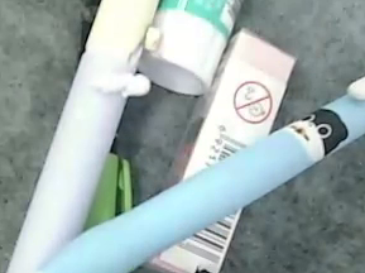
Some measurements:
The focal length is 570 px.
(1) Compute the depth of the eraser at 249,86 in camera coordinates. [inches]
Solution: about 5.2 in
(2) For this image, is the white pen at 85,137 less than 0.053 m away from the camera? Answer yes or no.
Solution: no
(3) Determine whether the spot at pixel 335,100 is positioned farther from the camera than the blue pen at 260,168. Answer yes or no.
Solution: yes
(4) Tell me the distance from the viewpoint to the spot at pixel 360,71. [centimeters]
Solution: about 15.7 cm
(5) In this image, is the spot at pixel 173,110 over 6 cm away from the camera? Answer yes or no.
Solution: yes
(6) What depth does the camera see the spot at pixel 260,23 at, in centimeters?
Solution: about 15.3 cm
